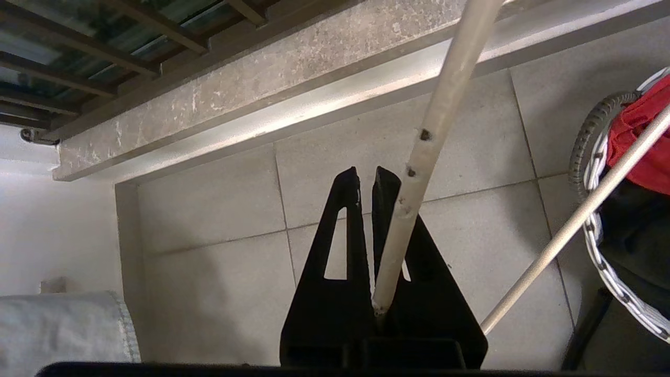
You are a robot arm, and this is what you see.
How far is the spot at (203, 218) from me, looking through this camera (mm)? About 1050 mm
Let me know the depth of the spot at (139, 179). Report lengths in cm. About 111.4 cm
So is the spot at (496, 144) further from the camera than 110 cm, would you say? No
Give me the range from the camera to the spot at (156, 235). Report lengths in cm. About 113.1 cm
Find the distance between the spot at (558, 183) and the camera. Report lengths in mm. About 672 mm
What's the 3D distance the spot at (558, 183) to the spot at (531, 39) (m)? About 0.284 m
